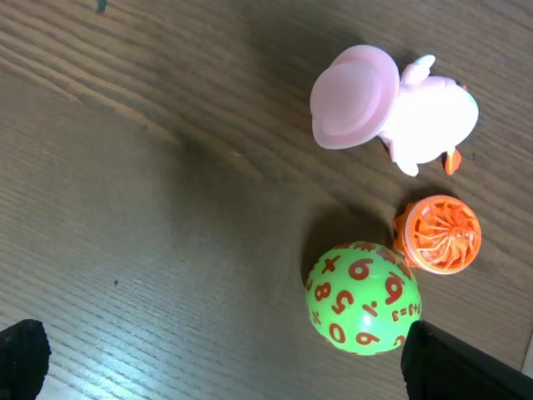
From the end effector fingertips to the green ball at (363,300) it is 129 millimetres.
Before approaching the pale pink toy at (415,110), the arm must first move 125 millimetres right and 24 millimetres up.
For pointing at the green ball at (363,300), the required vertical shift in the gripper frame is down.
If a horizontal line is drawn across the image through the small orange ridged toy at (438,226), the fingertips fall below it.
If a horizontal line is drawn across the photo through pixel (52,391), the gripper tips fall above it.
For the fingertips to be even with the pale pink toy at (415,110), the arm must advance 169 millimetres.
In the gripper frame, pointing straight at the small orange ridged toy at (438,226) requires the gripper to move down.
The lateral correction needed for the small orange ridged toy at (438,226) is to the right.
